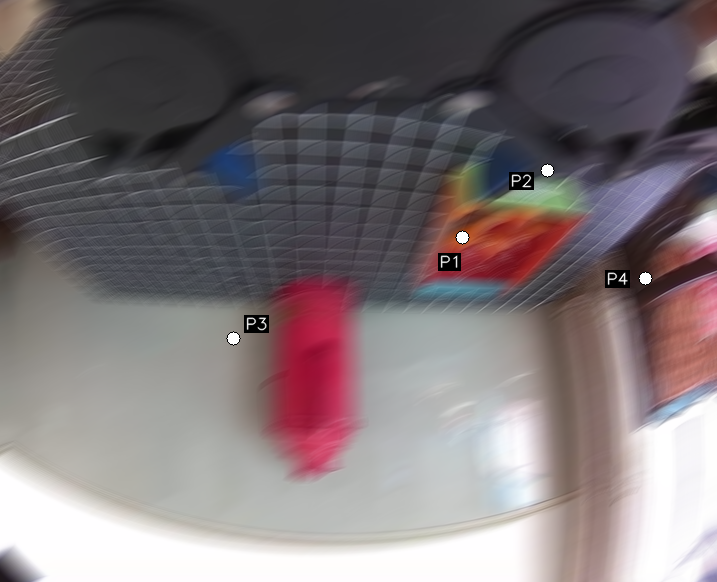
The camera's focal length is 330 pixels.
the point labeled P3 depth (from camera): 0.687 m.
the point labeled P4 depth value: 0.666 m.
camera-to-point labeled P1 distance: 0.438 m.
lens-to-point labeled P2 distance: 0.078 m.
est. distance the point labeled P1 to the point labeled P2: 0.370 m.
